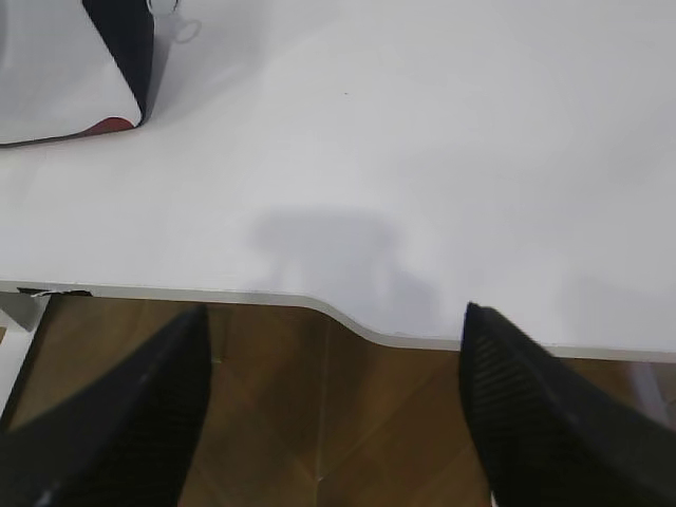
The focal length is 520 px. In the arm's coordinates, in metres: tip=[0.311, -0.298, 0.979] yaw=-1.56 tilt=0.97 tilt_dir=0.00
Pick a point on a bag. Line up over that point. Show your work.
Bag: pixel (76, 57)
Going straight down, the gripper lands at: (325, 462)
Offset right in the image ≈ -0.174 m
Offset up in the image ≈ 0.258 m
Image right, in the arm's axes = (cos(yaw), sin(yaw)) = (cos(-1.56), sin(-1.56)) = (0.011, -1.000)
Image up, in the arm's axes = (-sin(yaw), cos(yaw)) = (1.000, 0.011)
Move = offset right × image right + offset up × image up = -0.174 × (0.011, -1.000) + 0.258 × (1.000, 0.011) = (0.256, 0.177) m
Goal = tip + move = (0.311, -0.298) + (0.256, 0.177) = (0.567, -0.121) m
Length of the move = √(0.256² + 0.177²) = 0.311 m
Lined up to begin with (within 0.02 m)? 0.311 ≥ 0.02, so no
